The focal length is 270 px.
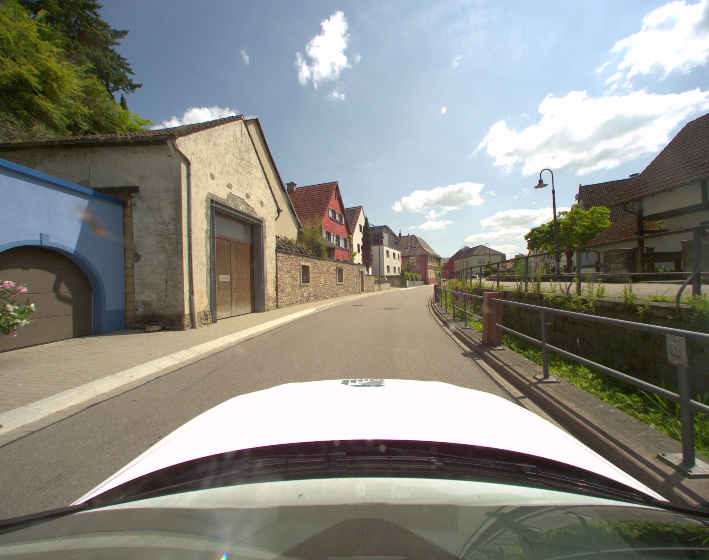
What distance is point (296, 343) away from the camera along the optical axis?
6.60 meters

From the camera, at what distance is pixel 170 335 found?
23.4 ft

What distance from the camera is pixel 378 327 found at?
28.3 feet

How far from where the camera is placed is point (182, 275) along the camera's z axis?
25.3 ft

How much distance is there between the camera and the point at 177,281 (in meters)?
7.75

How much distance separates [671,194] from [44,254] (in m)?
22.1

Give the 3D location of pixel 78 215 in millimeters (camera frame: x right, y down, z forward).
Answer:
(-7052, -1570, 6650)

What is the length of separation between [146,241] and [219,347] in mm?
4299

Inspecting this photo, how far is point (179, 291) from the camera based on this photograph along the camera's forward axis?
775cm

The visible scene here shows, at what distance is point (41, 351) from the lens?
5.49m

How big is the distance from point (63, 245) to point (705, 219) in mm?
22703

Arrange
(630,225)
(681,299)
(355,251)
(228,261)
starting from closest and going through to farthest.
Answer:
(681,299), (228,261), (630,225), (355,251)

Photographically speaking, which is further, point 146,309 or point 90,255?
point 146,309

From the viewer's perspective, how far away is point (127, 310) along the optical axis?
7.89 m

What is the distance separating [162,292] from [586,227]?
1055 inches

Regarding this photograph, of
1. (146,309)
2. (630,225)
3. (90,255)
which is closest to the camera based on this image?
(90,255)

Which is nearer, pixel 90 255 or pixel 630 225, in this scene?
pixel 90 255

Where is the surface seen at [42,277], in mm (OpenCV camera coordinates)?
(-7283, -27, 6097)

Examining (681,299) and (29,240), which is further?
(29,240)

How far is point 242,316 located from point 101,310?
433 cm

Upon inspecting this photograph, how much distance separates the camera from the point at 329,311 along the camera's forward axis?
13087 millimetres

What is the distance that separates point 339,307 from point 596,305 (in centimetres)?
1186

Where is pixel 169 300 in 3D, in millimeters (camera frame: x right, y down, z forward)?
(-5556, 631, 7761)
